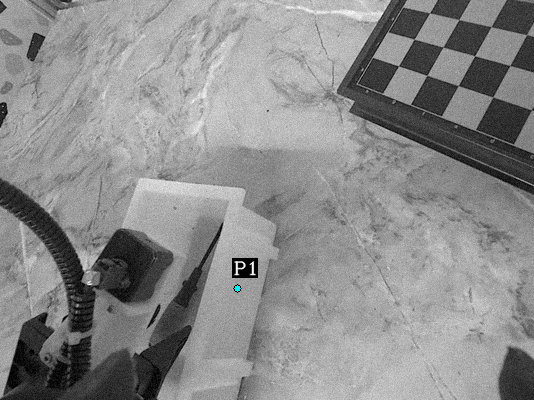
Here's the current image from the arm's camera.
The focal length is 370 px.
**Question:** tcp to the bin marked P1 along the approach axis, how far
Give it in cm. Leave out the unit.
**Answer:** 16

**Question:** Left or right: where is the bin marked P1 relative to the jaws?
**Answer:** left

